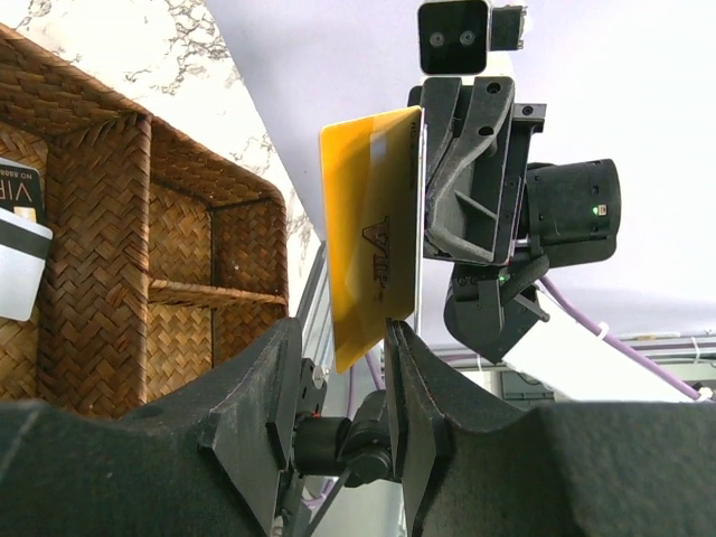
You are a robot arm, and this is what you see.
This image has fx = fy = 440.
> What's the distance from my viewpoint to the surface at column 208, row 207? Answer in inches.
15.6 inches
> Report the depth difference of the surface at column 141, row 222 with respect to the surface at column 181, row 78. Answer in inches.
-6.1 inches
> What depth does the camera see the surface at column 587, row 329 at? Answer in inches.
14.4 inches
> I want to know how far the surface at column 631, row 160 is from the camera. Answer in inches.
20.2 inches
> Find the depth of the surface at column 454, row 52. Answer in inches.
10.3 inches
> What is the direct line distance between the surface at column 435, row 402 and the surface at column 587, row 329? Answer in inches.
13.4 inches
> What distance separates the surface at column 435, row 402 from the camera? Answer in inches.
3.1 inches
